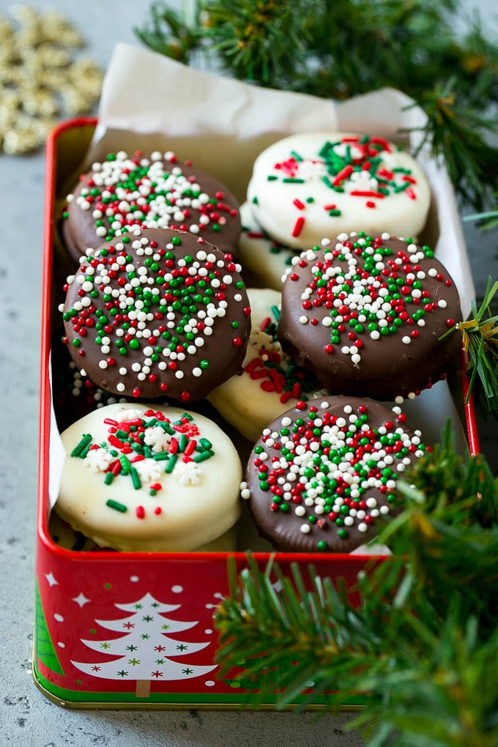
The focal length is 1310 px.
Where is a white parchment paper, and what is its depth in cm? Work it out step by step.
Position in the image: (244, 134)
Edges: (113, 59), (472, 291)
Size in the image = sqrt((472 - 113)^2 + (291 - 59)^2) = 427 px
Real size: about 15.0 cm
Distance = focal length * real size / size in the image = 1310 * 15.0 / 427 = 46.0 cm
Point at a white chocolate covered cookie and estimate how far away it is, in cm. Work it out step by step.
Position in the image: (149, 479)
Edges: (64, 469), (237, 489)
Size in the image = sqrt((237 - 64)^2 + (489 - 469)^2) = 174 px
Real size: about 4.9 cm
Distance = focal length * real size / size in the image = 1310 * 4.9 / 174 = 36.9 cm
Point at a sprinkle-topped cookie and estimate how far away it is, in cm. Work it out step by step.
Position in the image: (157, 315)
Edges: (62, 307), (250, 324)
Size in the image = sqrt((250 - 62)^2 + (324 - 307)^2) = 189 px
Real size: about 5.6 cm
Distance = focal length * real size / size in the image = 1310 * 5.6 / 189 = 38.8 cm
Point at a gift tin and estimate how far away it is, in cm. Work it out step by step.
Position in the image: (136, 593)
Edges: (60, 127), (162, 705)
Size in the image = sqrt((162 - 60)^2 + (705 - 127)^2) = 587 px
Real size: about 16.1 cm
Distance = focal length * real size / size in the image = 1310 * 16.1 / 587 = 35.9 cm
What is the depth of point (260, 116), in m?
0.465
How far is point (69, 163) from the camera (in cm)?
47.3
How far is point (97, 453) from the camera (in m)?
0.371
